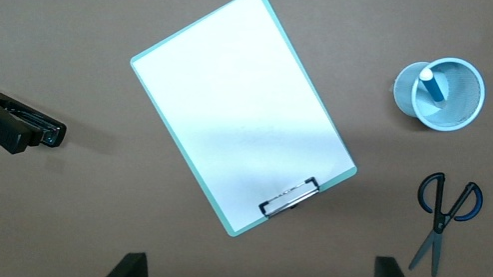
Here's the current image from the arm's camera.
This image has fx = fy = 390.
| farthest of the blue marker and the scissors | the scissors |
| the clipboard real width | 22 cm |
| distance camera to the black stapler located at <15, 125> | 51 cm |
